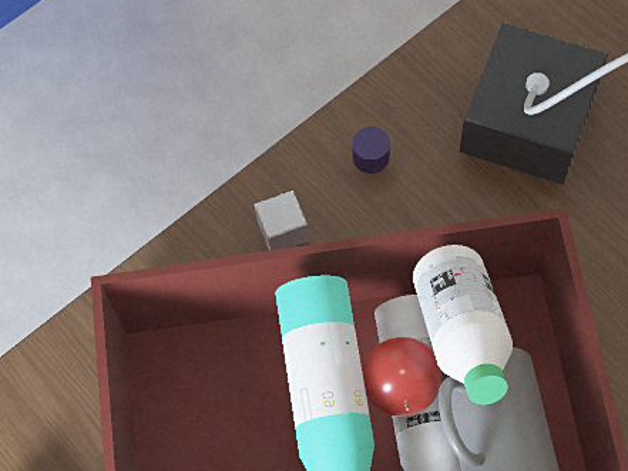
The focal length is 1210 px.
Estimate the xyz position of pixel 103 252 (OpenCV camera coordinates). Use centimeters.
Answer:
(-33.6, 2.7, 193.0)

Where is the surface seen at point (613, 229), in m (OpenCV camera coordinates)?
(0.279, -0.005, 1.138)

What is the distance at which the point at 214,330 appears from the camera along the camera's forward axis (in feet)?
3.635

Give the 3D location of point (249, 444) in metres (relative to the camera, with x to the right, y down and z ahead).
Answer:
(-0.056, 0.184, 1.060)

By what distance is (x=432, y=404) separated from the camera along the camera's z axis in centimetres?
100.7

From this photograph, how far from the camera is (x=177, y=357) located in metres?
1.098

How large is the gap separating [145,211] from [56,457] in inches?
36.39

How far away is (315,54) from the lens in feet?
6.800

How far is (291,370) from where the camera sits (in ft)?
3.181

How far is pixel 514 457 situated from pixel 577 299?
0.147 meters

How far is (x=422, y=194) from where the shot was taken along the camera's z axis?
45.77 inches

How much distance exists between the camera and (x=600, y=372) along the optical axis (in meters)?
0.954

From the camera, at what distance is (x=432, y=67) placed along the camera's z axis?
1.223m

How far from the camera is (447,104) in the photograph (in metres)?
1.204

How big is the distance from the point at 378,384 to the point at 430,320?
6.8 centimetres
